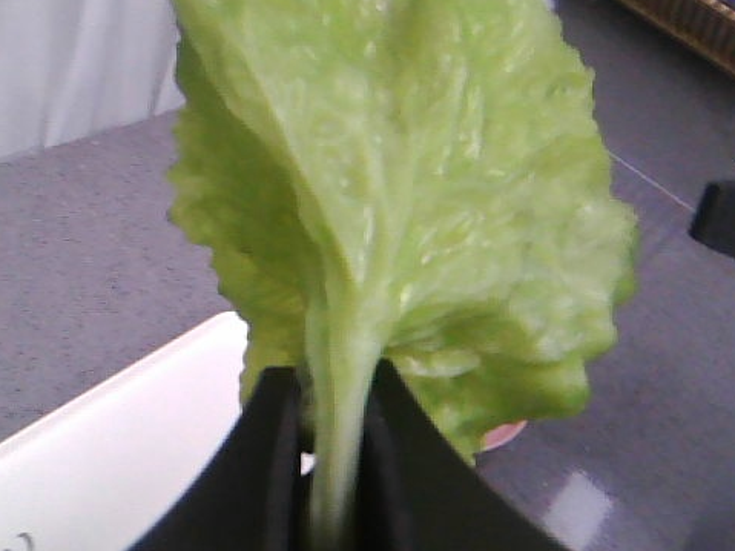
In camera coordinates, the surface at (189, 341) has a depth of 23.1 inches.
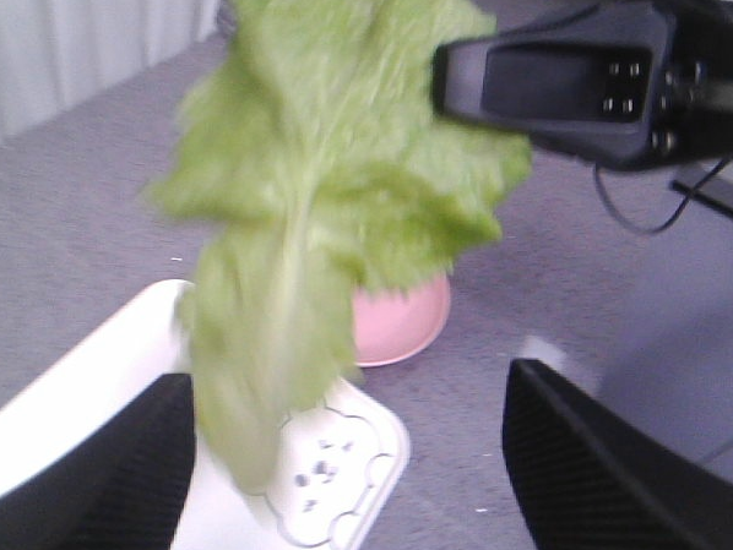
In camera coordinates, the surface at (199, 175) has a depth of 7.1 inches.
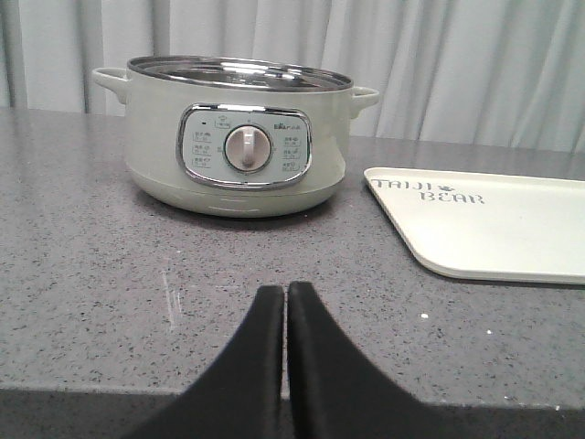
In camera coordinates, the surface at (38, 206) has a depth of 17.4 inches.
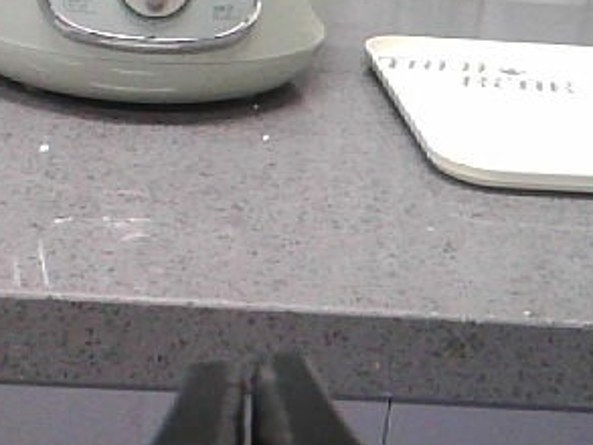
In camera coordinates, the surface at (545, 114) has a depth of 25.2 inches.
